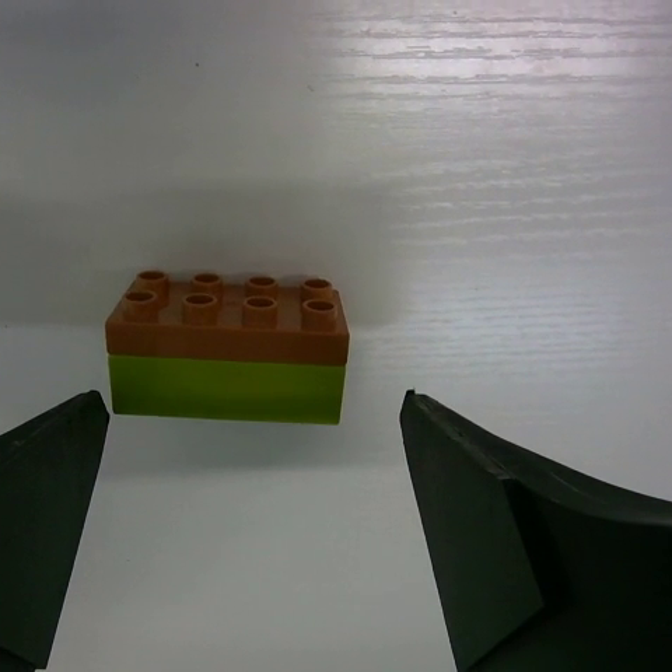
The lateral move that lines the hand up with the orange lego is 12mm left.
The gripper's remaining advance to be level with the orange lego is 16mm.
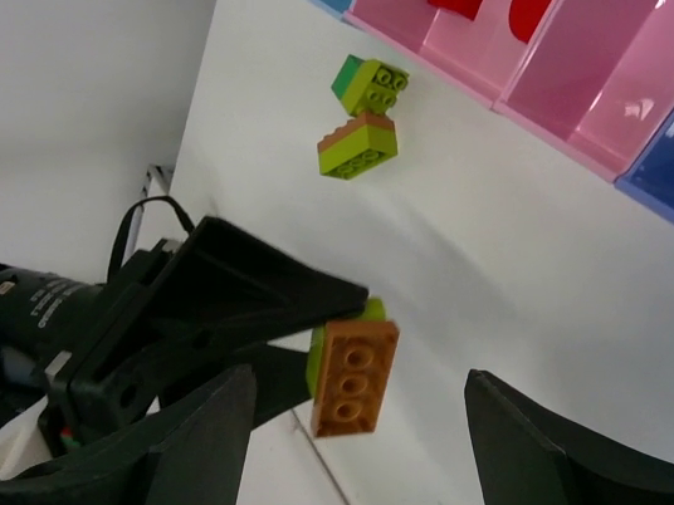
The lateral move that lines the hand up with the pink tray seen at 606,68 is 133mm right.
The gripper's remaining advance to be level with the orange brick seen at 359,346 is 49mm.
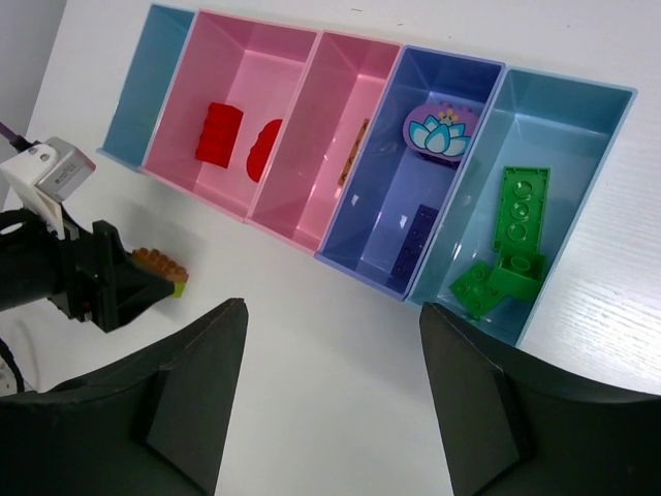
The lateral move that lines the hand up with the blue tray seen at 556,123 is 167mm right.
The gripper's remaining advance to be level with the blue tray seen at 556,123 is 187mm.
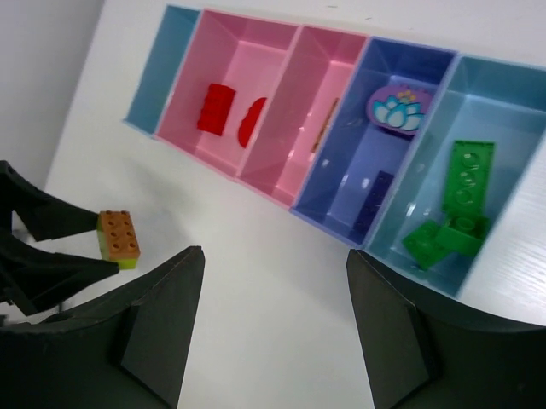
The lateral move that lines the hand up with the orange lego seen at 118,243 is 165mm left.
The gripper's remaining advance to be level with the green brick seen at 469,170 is 125mm.
